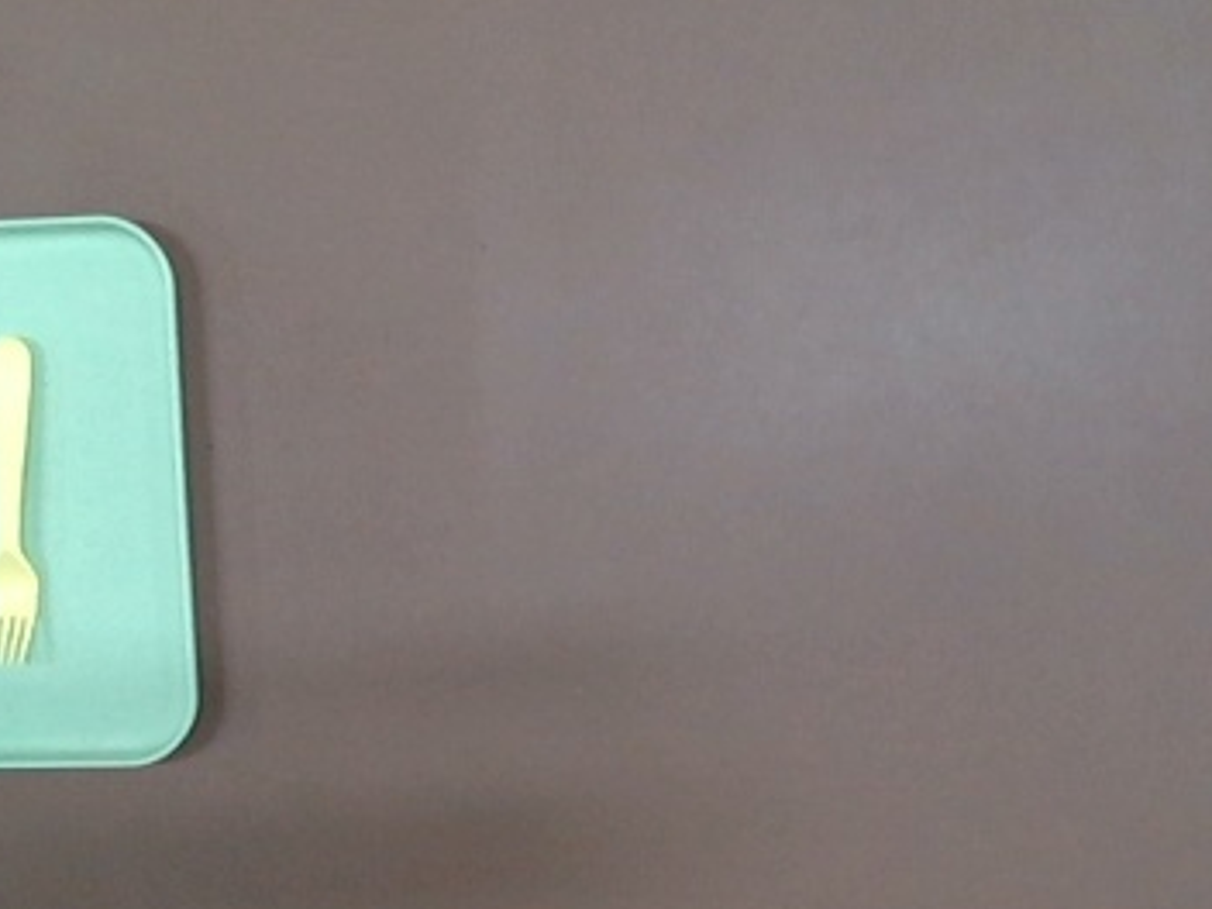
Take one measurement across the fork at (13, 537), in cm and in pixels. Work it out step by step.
True size ≈ 15.8 cm
Endpoints: (13, 339), (13, 662)
Size in the image = 662 - 339 = 323 px
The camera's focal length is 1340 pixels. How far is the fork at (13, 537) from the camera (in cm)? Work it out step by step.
Distance from the camera = focal length × true size / size in the image = 1340 × 15.8 / 323 = 65.5 cm
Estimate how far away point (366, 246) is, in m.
0.630
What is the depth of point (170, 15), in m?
0.624
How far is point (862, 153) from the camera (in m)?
0.612
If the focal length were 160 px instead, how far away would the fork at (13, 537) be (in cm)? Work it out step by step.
Distance from the camera = focal length × true size / size in the image = 160 × 15.8 / 323 = 7.8 cm
